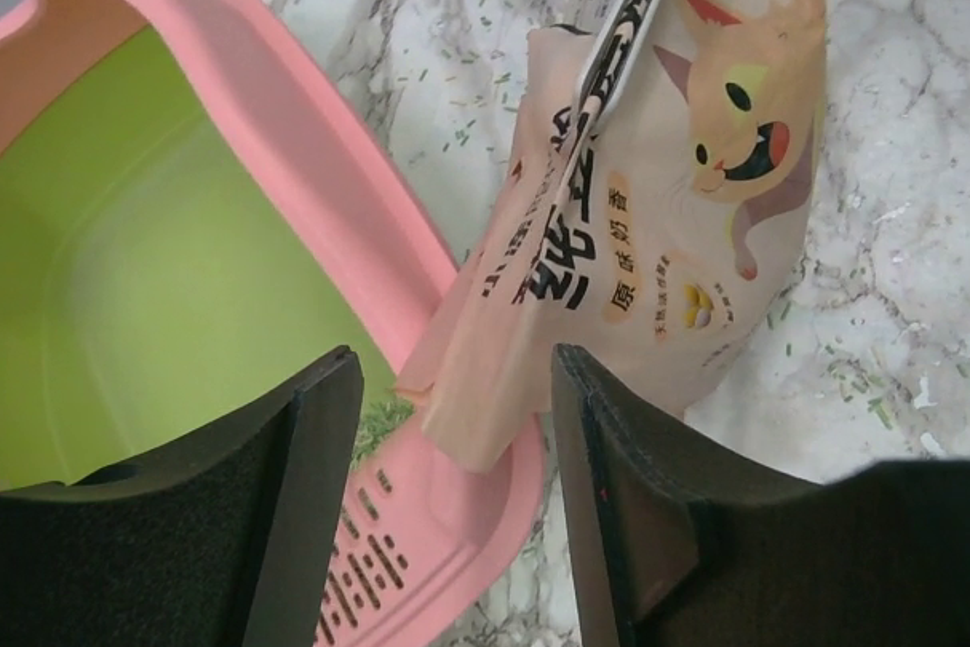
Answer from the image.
**If the bag at 644,235 gets towed away from the middle of the image, which side goes first, right or left?**
Right

**If a hook dragged the litter box at 189,219 horizontally until it lined up with the picture's centre, would it move left or right?**
Right

